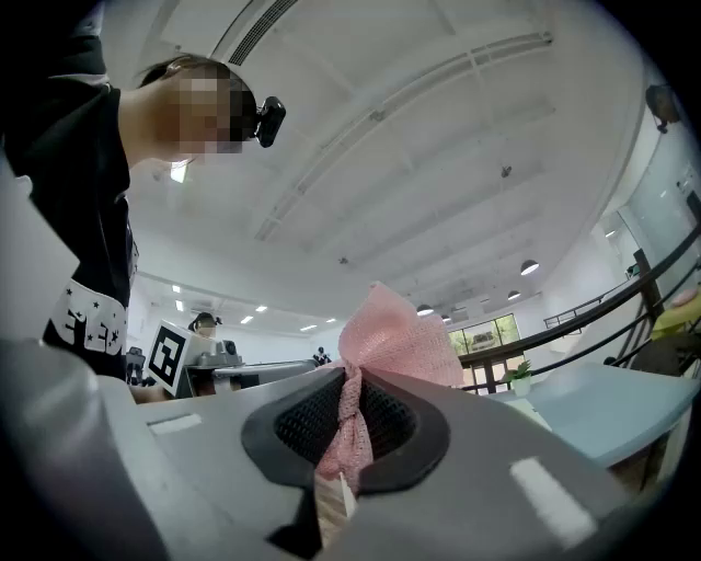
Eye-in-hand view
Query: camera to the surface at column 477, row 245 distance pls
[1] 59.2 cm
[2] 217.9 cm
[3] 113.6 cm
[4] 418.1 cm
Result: 4
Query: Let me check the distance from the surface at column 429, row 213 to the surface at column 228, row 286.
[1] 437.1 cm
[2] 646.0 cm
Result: 1
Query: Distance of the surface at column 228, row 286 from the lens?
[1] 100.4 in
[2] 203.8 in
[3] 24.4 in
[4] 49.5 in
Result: 1
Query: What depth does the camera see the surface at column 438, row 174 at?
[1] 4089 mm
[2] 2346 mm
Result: 2
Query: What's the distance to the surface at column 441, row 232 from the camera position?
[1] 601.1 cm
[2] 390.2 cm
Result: 2
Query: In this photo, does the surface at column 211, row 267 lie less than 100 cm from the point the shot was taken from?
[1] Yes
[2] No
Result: 2
